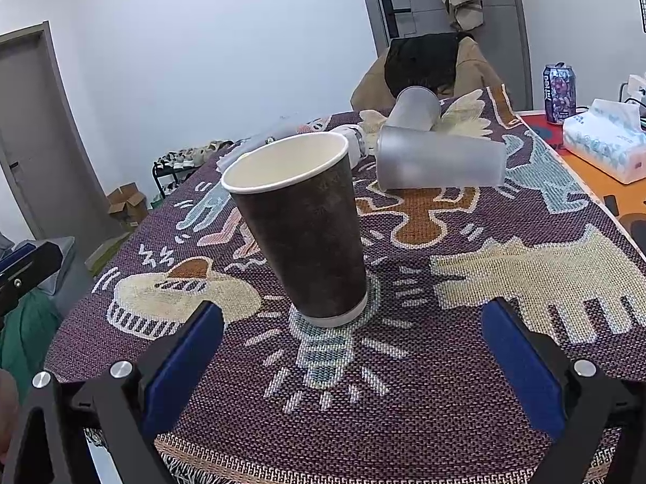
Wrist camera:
If the arm adds an item to the left end of the row formed by the tissue pack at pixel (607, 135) and the dark brown paper cup, which one does it go next to, the tissue pack or the dark brown paper cup? -> the dark brown paper cup
To crop the tissue pack out of this picture while leaving the dark brown paper cup in, which edge, left or right, should the crop come from? -> right
Suppose a depth sensor's output is colored so far things are bright and near things are dark. Which of the tissue pack or the dark brown paper cup shows up darker? -> the dark brown paper cup
If a sonar at the camera pinged, whose echo would come back last, the tissue pack or the dark brown paper cup? -> the tissue pack
